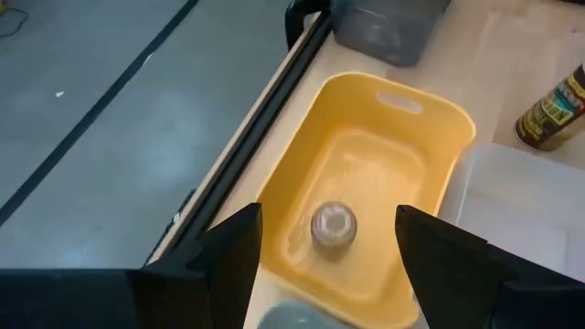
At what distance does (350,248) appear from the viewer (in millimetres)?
296

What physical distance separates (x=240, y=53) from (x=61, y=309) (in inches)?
68.94

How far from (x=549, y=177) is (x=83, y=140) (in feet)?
5.863

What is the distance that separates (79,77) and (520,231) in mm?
2106

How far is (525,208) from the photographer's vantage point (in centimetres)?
29.5

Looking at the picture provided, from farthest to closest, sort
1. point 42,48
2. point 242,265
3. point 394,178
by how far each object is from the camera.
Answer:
point 42,48 > point 394,178 > point 242,265

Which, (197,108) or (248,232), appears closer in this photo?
(248,232)

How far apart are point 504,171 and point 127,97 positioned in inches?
68.60

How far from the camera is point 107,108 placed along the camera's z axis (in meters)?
1.559

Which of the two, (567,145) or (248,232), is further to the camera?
(567,145)

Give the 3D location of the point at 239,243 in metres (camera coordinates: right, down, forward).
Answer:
(-0.015, 0.020, 0.078)

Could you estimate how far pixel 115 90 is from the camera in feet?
5.282

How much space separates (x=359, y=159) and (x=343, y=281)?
0.132m

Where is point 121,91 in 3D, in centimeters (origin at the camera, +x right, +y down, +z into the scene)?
(-95.0, -41.5, 160.2)

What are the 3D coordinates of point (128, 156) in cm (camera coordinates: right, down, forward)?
(-79.9, -5.3, 141.0)

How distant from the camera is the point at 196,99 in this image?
152.4 centimetres

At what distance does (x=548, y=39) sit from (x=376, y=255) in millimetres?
377

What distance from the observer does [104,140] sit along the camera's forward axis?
1468 mm

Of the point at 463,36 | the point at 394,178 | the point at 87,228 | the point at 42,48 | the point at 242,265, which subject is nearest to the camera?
the point at 242,265

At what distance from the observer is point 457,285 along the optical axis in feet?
0.230

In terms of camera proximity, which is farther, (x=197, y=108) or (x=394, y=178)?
(x=197, y=108)

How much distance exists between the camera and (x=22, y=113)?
1604 mm

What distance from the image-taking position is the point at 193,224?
305 millimetres
